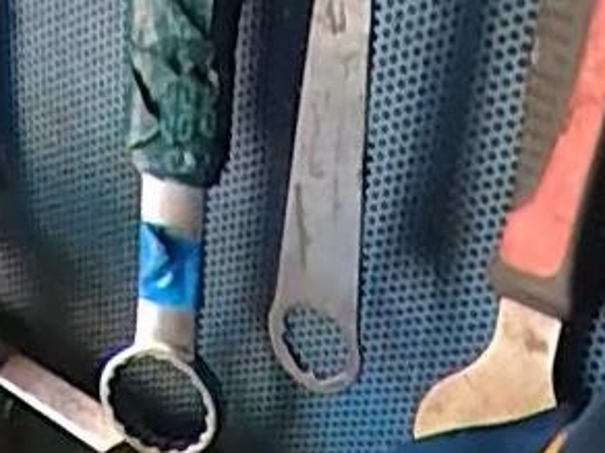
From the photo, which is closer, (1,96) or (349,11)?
(349,11)

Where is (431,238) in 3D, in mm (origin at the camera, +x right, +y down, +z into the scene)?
(45, 4, 417)

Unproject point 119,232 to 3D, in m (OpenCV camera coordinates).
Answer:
(-0.085, 0.003, 0.559)

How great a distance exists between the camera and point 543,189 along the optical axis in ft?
1.189

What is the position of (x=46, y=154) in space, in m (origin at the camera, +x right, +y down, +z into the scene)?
(-0.115, -0.032, 0.547)

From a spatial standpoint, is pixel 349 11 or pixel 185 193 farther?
pixel 185 193

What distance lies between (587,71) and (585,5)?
0.018 meters

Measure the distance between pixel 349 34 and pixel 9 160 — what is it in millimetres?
237

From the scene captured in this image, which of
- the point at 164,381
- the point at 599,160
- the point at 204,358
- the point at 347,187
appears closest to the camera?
the point at 599,160

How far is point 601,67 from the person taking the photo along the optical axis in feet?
1.098

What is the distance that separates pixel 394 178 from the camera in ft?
1.353

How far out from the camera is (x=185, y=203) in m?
0.444

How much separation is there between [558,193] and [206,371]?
0.187 metres

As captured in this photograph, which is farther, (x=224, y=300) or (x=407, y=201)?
(x=224, y=300)

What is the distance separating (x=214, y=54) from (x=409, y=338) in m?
0.123

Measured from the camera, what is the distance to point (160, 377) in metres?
0.534

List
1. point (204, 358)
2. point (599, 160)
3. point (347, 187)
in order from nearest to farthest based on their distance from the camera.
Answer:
1. point (599, 160)
2. point (347, 187)
3. point (204, 358)

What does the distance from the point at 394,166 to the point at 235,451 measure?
0.168 m

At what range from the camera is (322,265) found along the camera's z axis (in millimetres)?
407

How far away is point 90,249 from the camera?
56.9 cm

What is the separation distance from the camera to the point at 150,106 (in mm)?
426

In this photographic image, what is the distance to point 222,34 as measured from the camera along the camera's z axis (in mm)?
417
